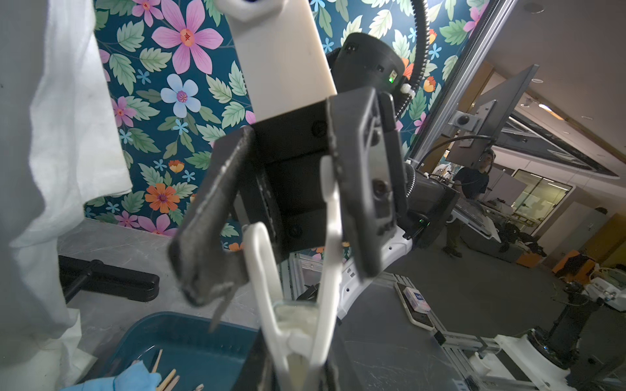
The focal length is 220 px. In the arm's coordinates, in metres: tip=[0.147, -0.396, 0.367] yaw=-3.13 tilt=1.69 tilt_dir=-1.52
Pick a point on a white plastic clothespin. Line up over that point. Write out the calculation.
White plastic clothespin: at (296, 323)
Where the gripper would land: below the picture
Error right in the picture ≈ -0.009 m
Error up in the picture ≈ -0.021 m, ignoring height (the point only appears above the landing spot because of the viewpoint)
Picture right, in the arm's axes = (cos(yaw), sin(yaw)) = (cos(-3.13), sin(-3.13)) = (-1.000, -0.012)
Picture up, in the arm's axes = (-sin(yaw), cos(yaw)) = (0.012, -1.000)
Move = error right * picture right + error up * picture up = -0.009 * (-1.000, -0.012) + (-0.021) * (0.012, -1.000) = (0.009, 0.021) m
Goal = tip + move = (0.147, -0.396) + (0.009, 0.021) = (0.156, -0.375) m
Distance to move = sqrt(0.009^2 + 0.021^2) = 0.023 m
Lined up before moving (within 0.02 m)? 0.023 >= 0.02, so no
